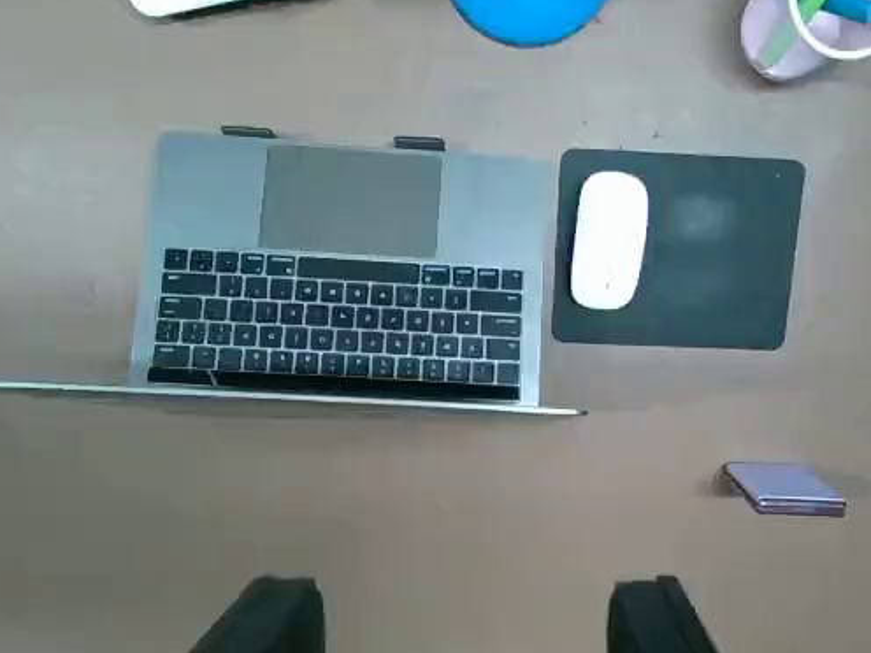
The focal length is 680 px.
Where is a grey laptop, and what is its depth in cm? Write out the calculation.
Pixel: (316, 272)
Edge pixels: (146, 260), (542, 286)
Size in the image = √((542 - 146)² + (286 - 260)²) = 397 px
True size ≈ 30.1 cm
Distance from the camera = focal length · true size / size in the image = 680 · 30.1 / 397 = 51.6 cm
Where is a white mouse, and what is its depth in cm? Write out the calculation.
Pixel: (613, 215)
Edge pixels: (600, 310), (619, 172)
Size in the image = √((619 - 600)² + (310 - 172)²) = 139 px
True size ≈ 11.2 cm
Distance from the camera = focal length · true size / size in the image = 680 · 11.2 / 139 = 54.8 cm
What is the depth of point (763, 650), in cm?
67.3
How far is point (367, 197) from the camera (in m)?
0.53
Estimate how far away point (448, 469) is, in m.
0.62
